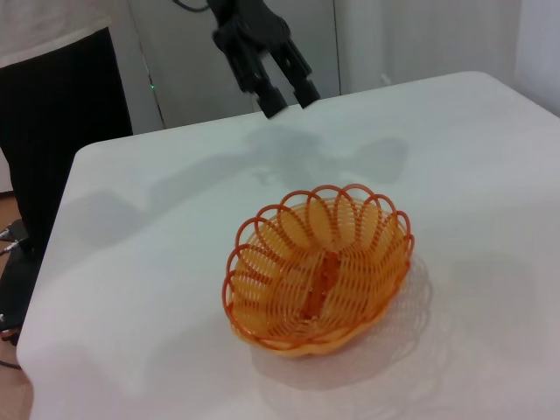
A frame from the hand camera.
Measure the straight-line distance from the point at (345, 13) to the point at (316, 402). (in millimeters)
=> 1566 mm
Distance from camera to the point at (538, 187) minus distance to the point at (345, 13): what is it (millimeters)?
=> -1165 mm
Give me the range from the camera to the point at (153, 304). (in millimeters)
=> 457 mm
